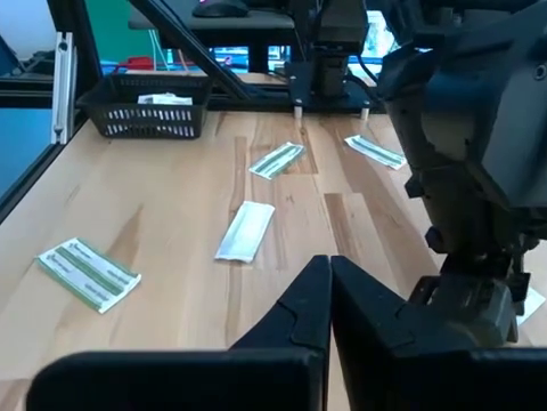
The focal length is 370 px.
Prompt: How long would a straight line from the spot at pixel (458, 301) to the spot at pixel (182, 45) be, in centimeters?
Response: 48

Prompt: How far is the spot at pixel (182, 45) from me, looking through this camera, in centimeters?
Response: 53

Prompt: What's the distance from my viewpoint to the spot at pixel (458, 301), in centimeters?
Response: 22

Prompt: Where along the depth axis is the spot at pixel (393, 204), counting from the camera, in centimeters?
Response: 40

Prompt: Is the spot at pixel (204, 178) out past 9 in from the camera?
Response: yep

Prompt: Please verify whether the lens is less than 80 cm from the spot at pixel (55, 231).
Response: yep

